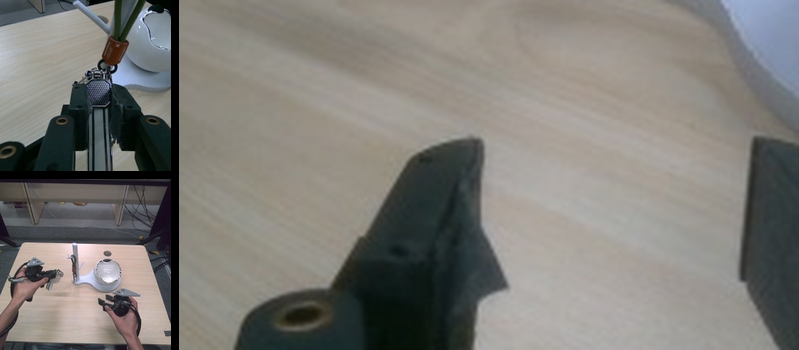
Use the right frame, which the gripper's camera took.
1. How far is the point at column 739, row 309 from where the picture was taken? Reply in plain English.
I'd estimate 7.2 inches.
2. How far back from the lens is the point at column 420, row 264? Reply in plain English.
Close to 2.9 inches.
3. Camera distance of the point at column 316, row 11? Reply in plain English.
About 12.4 inches from the camera.
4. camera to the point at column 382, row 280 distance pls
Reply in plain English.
2.9 inches, roughly.
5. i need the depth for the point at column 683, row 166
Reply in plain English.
The depth is 8.4 inches.
